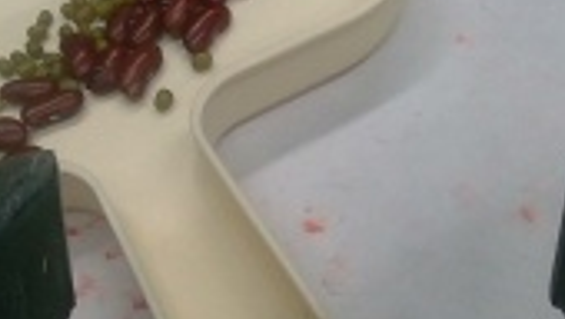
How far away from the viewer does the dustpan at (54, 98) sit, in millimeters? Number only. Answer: 183
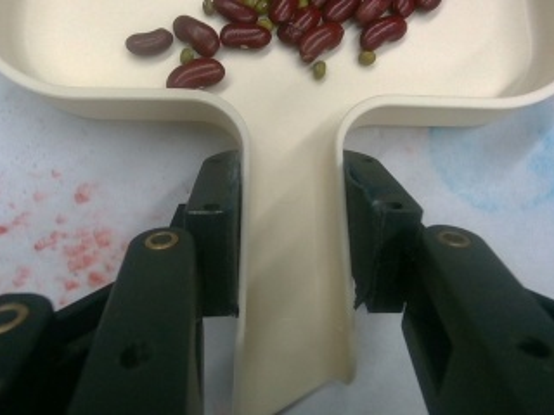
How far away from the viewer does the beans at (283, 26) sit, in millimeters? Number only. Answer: 110
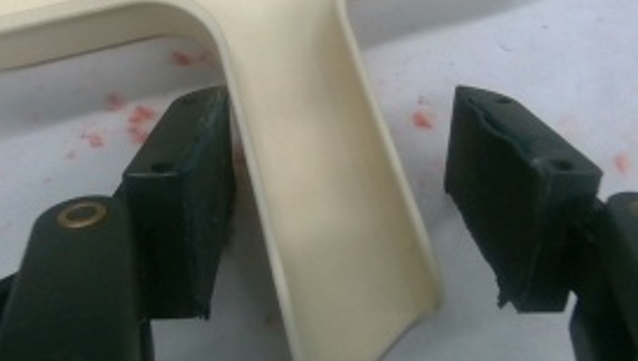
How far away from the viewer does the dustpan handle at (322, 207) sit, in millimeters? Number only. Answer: 108
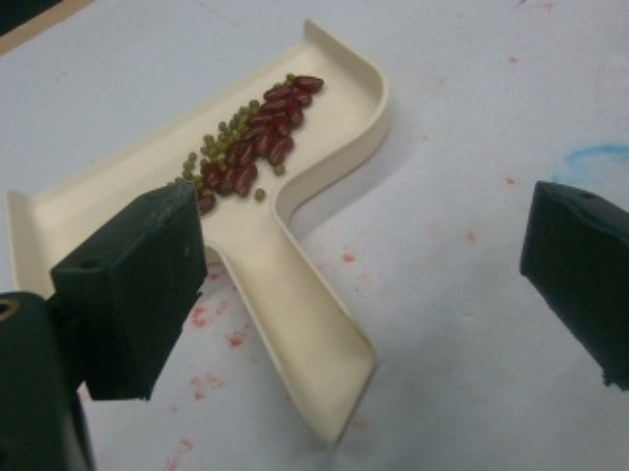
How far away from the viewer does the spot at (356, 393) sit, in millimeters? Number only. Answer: 134
